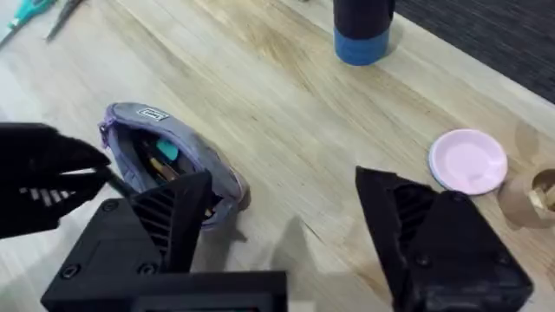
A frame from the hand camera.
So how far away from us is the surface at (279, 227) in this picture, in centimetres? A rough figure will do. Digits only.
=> 40
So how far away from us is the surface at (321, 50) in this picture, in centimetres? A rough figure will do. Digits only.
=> 47
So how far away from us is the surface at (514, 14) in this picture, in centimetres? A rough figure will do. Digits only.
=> 139
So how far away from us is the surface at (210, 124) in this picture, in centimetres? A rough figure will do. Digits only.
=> 47
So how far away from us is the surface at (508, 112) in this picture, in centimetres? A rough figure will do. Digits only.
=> 39
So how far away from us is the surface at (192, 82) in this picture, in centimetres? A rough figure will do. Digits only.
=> 50
